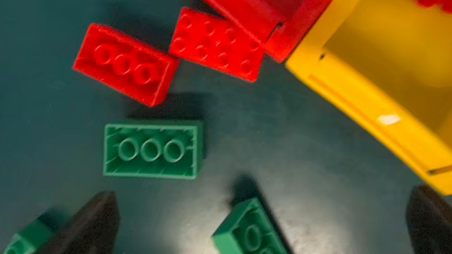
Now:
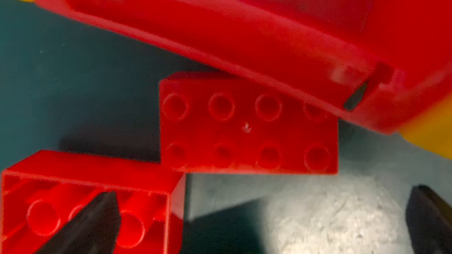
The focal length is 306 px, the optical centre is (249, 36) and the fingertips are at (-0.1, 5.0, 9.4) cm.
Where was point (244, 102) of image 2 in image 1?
[219, 30]
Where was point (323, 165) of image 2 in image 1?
[248, 72]
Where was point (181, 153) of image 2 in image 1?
[181, 45]
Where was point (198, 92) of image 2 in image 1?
[199, 18]
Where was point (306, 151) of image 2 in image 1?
[241, 63]
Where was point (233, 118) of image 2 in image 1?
[211, 36]
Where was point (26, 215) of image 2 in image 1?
[94, 50]
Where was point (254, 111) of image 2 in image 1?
[223, 36]
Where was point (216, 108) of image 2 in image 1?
[205, 28]
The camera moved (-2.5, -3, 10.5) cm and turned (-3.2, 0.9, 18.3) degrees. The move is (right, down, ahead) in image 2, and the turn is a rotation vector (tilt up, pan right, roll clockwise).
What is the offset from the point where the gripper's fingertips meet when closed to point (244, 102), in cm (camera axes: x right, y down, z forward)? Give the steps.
Same point in image 1: (219, 30)
Lens distortion: small
Corrected for the turn = (219, 30) rotated by (3.2, -0.9, -18.3) degrees = (211, 24)
Parallax in y = 24 - 102 = -78 px
Pixels from centre = 24 - 36 = -12 px
Depth = (focal length * move down - pixels from centre * move ahead) / parallax = (306 * (-3) - (-12) * 10.5) / (-78) = (-918 - (-126)) / (-78) = -792 / (-78) = 10.2 cm
Right of the camera = (x - centre x) * depth / focal length = (244 - 249) * 10.2 / 306 = -0.2 cm
Down from the camera = (y - centre y) * depth / focal length = (102 - 36) * 10.2 / 306 = 2.2 cm
From the fingertips = (right, down, depth) - fingertips = (-0.2, 2.2, 10.2) - (-0.1, 5.0, 9.4) = (-0.1, -2.8, 0.8) cm
Between the fingers? no
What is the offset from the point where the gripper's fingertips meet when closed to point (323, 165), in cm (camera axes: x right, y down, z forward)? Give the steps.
Same point in image 1: (248, 72)
Lens distortion: small
Corrected for the turn = (248, 72) rotated by (3.2, -0.9, -18.3) degrees = (252, 54)
Parallax in y = 54 - 165 = -111 px
Pixels from centre = 54 - 36 = 18 px
Depth = (focal length * move down - pixels from centre * move ahead) / parallax = (306 * (-3) - 18 * 10.5) / (-111) = (-918 - 189) / (-111) = -1107 / (-111) = 10.0 cm
Right of the camera: about 2.4 cm
Down from the camera: about 4.0 cm
From the fingertips = (right, down, depth) - fingertips = (2.4, 4.0, 10.0) - (-0.1, 5.0, 9.4) = (2.5, -1.0, 0.6) cm
Between the fingers? maybe
